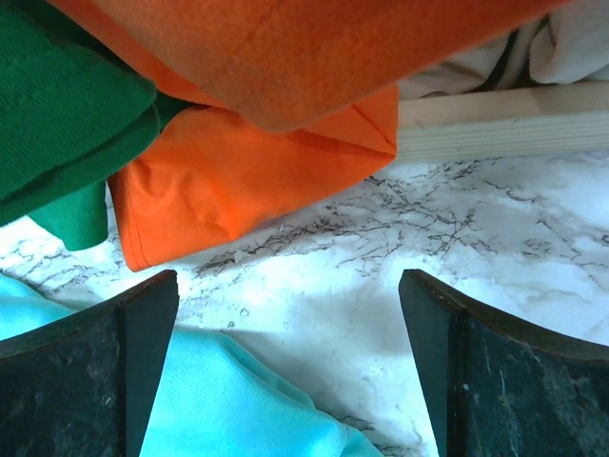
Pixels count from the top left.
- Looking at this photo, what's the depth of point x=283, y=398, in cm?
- Somewhere near 18.4 cm.
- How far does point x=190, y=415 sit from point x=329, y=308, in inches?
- 3.8 in
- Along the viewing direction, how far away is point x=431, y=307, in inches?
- Estimated at 4.6 in.
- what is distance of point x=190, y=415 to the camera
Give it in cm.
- Somewhere near 18.4 cm.
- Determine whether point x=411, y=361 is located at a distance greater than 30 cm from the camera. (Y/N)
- N
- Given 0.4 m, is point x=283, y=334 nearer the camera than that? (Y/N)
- Y
